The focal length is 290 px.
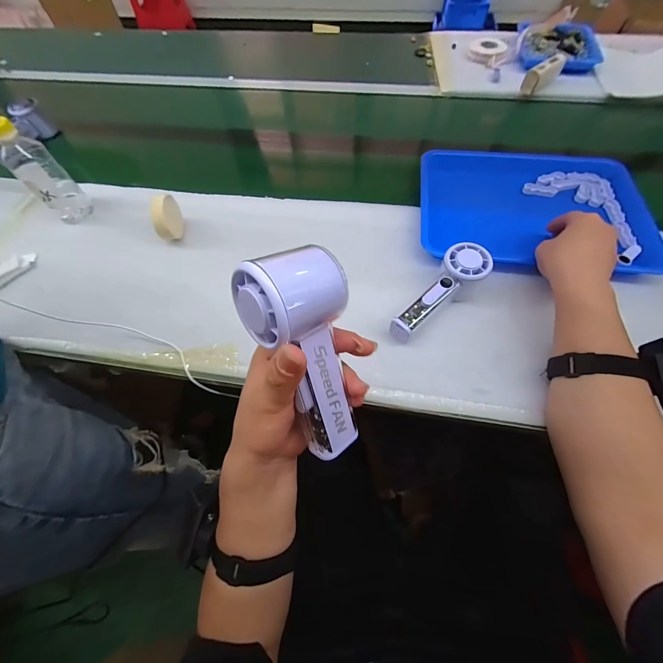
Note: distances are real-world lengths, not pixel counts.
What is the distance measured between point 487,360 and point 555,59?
2.538 ft

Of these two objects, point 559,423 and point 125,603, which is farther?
point 125,603

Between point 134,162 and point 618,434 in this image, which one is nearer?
point 618,434

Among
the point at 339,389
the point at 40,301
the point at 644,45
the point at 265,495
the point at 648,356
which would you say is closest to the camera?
the point at 339,389

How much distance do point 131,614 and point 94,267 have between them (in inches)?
40.66

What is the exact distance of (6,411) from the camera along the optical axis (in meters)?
0.29

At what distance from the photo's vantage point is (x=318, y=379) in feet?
0.67

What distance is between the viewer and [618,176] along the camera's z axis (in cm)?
48.4

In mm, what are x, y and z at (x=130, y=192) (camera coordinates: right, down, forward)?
(-364, -253, 532)

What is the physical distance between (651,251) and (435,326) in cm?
33.9

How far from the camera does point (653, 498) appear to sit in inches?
9.49

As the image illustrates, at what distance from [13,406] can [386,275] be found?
45.5 centimetres

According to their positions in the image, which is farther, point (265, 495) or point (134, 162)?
point (134, 162)

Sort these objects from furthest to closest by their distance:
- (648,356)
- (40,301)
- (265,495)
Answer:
1. (40,301)
2. (648,356)
3. (265,495)

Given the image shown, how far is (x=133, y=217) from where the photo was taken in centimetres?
53.7

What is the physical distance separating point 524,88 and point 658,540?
0.85 metres

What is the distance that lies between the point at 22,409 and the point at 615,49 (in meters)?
1.43

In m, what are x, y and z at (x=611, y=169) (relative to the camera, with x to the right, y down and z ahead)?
(0.470, -0.272, 0.491)

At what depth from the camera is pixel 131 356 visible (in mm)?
379

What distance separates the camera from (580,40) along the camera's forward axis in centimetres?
74.6

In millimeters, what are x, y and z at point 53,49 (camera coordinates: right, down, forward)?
(-870, -881, 917)

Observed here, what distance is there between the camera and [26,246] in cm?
46.2

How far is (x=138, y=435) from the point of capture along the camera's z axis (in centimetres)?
50.6
